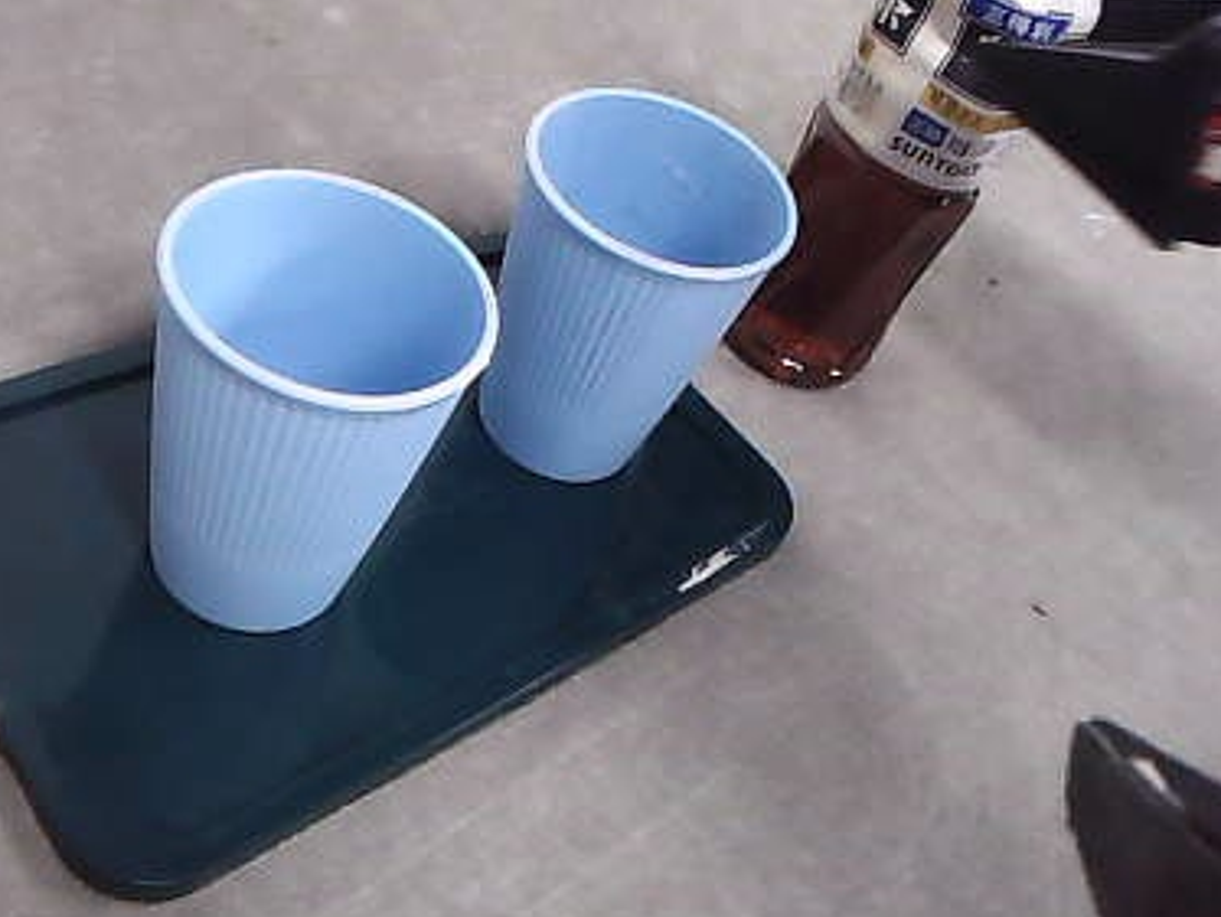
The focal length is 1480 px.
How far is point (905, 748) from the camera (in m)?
0.466
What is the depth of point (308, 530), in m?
0.377
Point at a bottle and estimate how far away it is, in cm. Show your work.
Location: (902, 138)
Edges: (856, 50), (1001, 144)
Size in pixels = sqrt((1001 - 856)**2 + (144 - 50)**2) = 173 px
Physical size ~ 5.6 cm
Distance from the camera = focal length * physical size / size in pixels = 1480 * 5.6 / 173 = 47.9 cm
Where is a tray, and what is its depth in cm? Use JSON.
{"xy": [174, 742], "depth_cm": 38.6}
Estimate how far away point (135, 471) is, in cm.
44.2
